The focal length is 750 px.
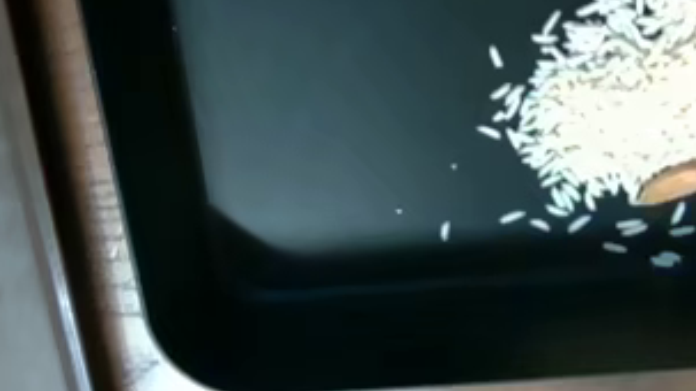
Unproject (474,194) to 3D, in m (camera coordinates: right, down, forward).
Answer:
(0.036, 0.000, 0.212)

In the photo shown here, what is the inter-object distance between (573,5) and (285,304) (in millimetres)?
114

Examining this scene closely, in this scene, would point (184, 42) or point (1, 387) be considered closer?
point (184, 42)

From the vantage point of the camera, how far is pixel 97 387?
237mm

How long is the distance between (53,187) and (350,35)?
97 millimetres

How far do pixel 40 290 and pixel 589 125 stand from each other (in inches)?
6.58

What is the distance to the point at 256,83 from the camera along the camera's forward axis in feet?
0.669

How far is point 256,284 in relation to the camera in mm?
222

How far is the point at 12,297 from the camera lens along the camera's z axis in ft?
0.740

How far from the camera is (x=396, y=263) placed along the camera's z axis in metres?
0.219

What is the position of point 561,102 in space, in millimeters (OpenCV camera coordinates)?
(57, -24, 201)

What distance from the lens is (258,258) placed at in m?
0.220

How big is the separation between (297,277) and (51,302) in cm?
7.7

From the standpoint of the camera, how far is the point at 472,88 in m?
0.202

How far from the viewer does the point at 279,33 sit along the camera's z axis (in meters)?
0.200

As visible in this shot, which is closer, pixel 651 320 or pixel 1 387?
pixel 651 320

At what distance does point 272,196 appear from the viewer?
0.214m

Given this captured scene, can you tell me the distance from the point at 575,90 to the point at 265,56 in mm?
83

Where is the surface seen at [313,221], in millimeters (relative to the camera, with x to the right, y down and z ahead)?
(-10, 8, 216)

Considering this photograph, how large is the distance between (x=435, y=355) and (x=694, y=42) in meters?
0.104
